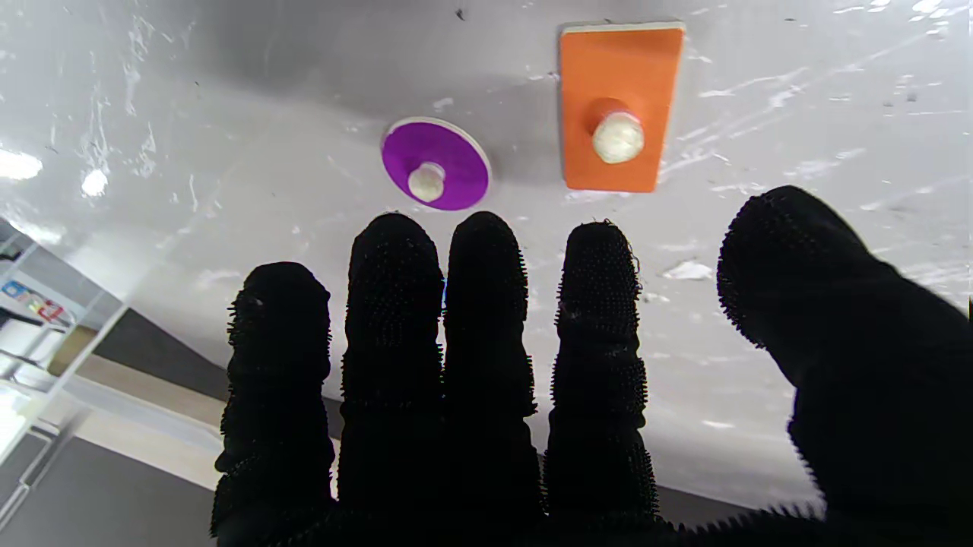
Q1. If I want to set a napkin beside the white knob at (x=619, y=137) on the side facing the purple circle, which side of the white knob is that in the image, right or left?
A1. left

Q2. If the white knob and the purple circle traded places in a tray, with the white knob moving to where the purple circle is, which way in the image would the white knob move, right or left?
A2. left

